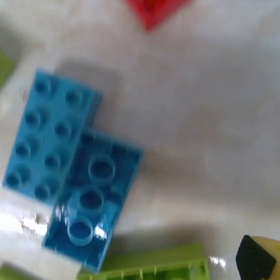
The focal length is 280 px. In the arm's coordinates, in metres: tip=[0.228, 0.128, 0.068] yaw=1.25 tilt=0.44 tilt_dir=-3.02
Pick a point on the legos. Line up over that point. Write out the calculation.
Legos: pixel (52, 137)
Spot straight below the gripper: (131, 204)
Offset right in the image ~ -0.037 m
Offset up in the image ~ 0.037 m
Image right, in the arm's axes = (cos(yaw), sin(yaw)) = (cos(1.25), sin(1.25)) = (0.315, 0.949)
Image up, in the arm's axes = (-sin(yaw), cos(yaw)) = (-0.949, 0.315)
Move = offset right * image right + offset up * image up = -0.037 * (0.315, 0.949) + 0.037 * (-0.949, 0.315) = (-0.047, -0.023) m
Target = tip + move = (0.228, 0.128) + (-0.047, -0.023) = (0.181, 0.105) m
Length of the move = sqrt((-0.047)**2 + (-0.023)**2) = 0.052 m
Lined up before moving (within 0.02 m)? 0.052 >= 0.02, so no
